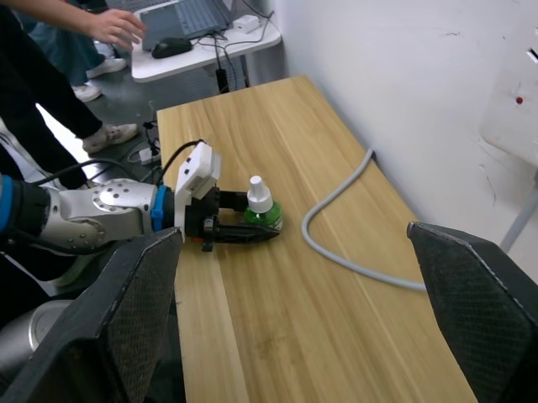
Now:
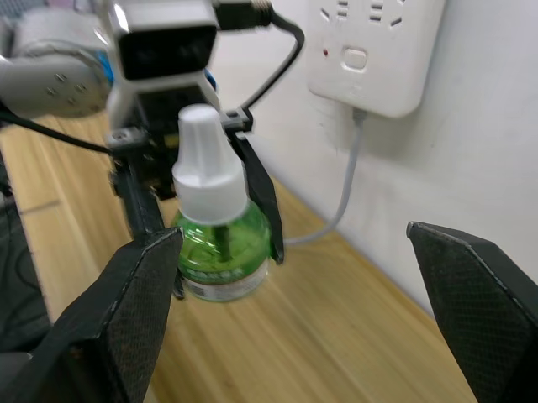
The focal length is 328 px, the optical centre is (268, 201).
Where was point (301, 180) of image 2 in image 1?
[439, 214]
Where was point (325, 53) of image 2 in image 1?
[519, 101]
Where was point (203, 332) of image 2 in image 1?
[306, 355]
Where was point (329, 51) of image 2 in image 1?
[524, 100]
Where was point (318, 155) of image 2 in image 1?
[469, 197]
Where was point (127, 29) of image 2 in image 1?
moved
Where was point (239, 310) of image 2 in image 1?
[345, 344]
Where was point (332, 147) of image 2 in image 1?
[491, 194]
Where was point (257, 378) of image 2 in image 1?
out of view
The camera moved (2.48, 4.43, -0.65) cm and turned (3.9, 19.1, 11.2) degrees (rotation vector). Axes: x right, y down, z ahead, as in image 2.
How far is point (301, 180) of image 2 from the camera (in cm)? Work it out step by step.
Same point in image 1: (439, 214)
Lens distortion: small
Corrected for the turn = (439, 214) rotated by (-3.9, -19.1, -11.2) degrees = (319, 214)
Disparity in y = 214 - 180 = 34 px
Pixels from centre = 214 - 201 = 13 px
Depth = (focal length * move down - pixels from centre * move ahead) / disparity = (328 * 4.43 - 13 * (-0.65)) / 34 = (1453.04 - (-8.45)) / 34 = 1461.49 / 34 = 43.0 cm
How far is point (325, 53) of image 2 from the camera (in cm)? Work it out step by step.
Same point in image 1: (519, 101)
Lens distortion: too large to triangulate
Depth by eye ≈ 25.0 cm
